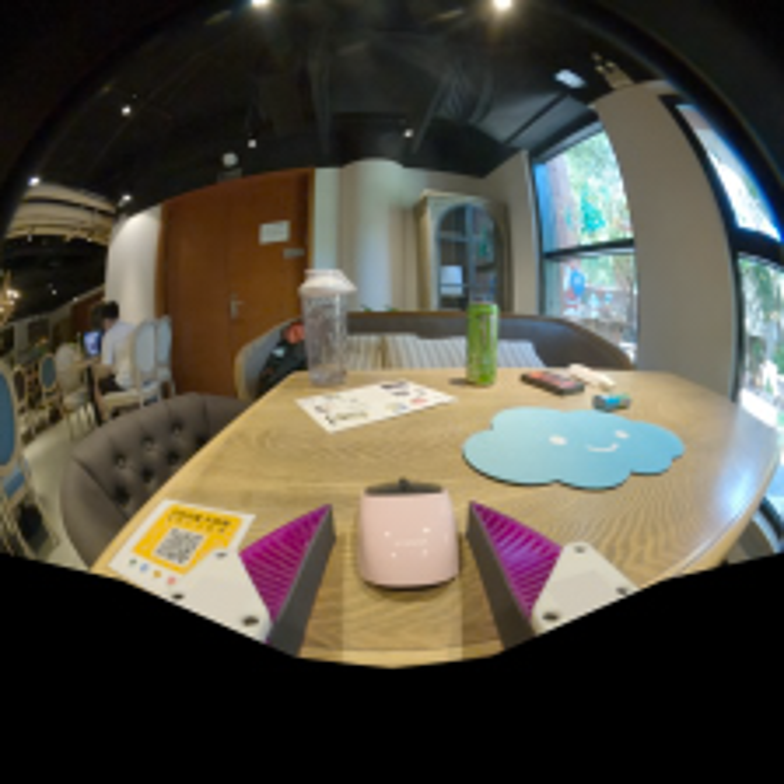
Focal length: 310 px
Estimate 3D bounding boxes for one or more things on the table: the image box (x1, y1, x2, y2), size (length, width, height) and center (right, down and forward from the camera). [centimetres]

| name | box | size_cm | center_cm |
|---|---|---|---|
| pink computer mouse | [357, 480, 458, 588] | [6.4, 5.7, 3.7] | [1.0, 8.6, 16.7] |

